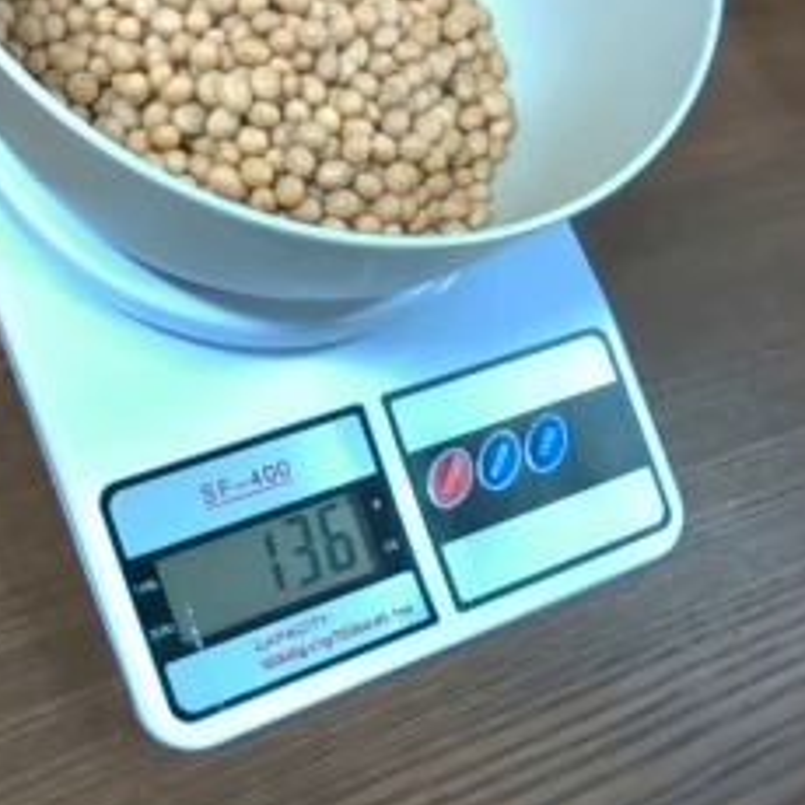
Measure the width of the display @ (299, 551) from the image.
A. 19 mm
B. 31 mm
A.

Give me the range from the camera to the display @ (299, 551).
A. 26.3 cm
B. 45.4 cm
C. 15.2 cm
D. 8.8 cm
A.

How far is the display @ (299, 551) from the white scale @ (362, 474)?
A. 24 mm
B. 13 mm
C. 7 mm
A.

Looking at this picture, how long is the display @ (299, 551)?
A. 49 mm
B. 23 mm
A.

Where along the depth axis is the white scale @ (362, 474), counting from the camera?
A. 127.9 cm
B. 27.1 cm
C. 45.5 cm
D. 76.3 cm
B.

